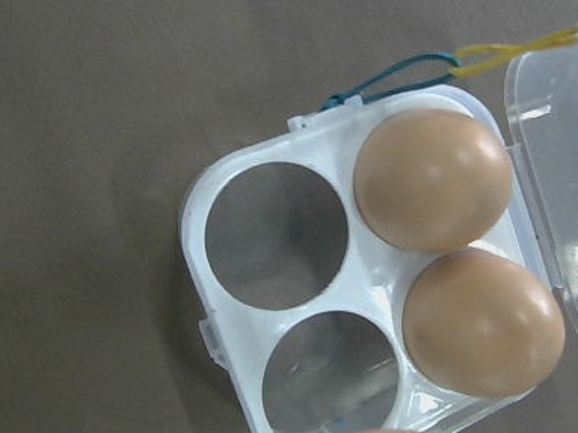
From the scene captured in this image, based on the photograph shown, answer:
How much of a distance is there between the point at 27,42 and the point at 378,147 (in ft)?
0.349

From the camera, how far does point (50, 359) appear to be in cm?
21.6

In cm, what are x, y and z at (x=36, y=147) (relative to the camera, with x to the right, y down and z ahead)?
(-7.3, -2.0, 21.2)

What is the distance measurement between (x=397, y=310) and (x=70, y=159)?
10.8 centimetres

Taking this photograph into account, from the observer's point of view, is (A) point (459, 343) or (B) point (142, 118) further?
(B) point (142, 118)

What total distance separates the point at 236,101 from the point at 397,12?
0.065 metres

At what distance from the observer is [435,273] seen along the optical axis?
20.6 cm

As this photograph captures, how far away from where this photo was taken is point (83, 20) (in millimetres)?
214

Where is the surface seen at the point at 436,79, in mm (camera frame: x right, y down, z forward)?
(52, -48, 242)

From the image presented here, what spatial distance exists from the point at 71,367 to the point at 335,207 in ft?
0.306

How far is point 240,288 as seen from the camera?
0.743 feet

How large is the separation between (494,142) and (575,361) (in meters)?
0.119

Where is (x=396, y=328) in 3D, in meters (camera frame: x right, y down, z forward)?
(0.032, 0.034, 0.212)

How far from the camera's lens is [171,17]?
0.220 metres

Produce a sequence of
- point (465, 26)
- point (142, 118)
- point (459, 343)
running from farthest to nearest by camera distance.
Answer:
point (465, 26)
point (142, 118)
point (459, 343)

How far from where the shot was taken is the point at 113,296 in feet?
0.721

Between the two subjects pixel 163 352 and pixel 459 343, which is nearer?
pixel 459 343

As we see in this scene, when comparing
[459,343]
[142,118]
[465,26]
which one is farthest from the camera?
[465,26]

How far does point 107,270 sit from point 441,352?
10.2 cm

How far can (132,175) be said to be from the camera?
8.63 inches

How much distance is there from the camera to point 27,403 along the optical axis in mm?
215

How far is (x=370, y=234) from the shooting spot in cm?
20.7

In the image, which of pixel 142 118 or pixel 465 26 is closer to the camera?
pixel 142 118
